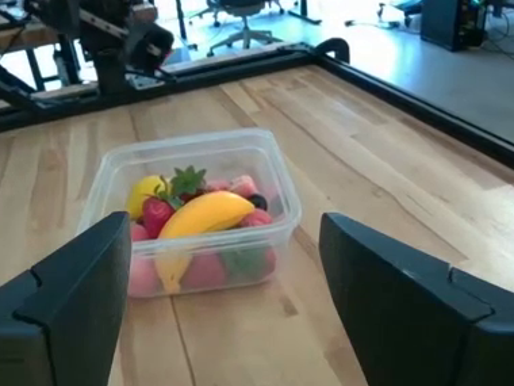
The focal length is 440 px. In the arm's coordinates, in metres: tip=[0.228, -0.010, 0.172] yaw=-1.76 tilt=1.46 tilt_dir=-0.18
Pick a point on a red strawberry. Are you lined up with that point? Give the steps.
Red strawberry: at (160, 210)
Where the gripper would land if lowered straight down: below the image
Offset right in the image ~ -0.063 m
Offset up in the image ~ 0.235 m
Image right, in the arm's axes = (cos(yaw), sin(yaw)) = (cos(-1.76), sin(-1.76)) = (-0.188, -0.982)
Image up, in the arm's axes = (-sin(yaw), cos(yaw)) = (0.982, -0.188)
Move = offset right * image right + offset up * image up = -0.063 * (-0.188, -0.982) + 0.235 * (0.982, -0.188) = (0.243, 0.018) m
New position = tip + move = (0.228, -0.010) + (0.243, 0.018) = (0.471, 0.008) m
Length of the move = sqrt(0.243**2 + 0.018**2) = 0.244 m
Lined up (within 0.02 m)? 0.244 >= 0.02, so no
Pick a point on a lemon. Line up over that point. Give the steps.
Lemon: at (145, 188)
Where the gripper would land if lowered straight down: below the image
Offset right in the image ~ -0.082 m
Offset up in the image ~ 0.279 m
Image right, in the arm's axes = (cos(yaw), sin(yaw)) = (cos(-1.76), sin(-1.76)) = (-0.188, -0.982)
Image up, in the arm's axes = (-sin(yaw), cos(yaw)) = (0.982, -0.188)
Move = offset right * image right + offset up * image up = -0.082 * (-0.188, -0.982) + 0.279 * (0.982, -0.188) = (0.289, 0.028) m
New position = tip + move = (0.228, -0.010) + (0.289, 0.028) = (0.517, 0.018) m
Length of the move = sqrt(0.289**2 + 0.028**2) = 0.290 m
Lined up already (within 0.02 m)? 0.290 >= 0.02, so no
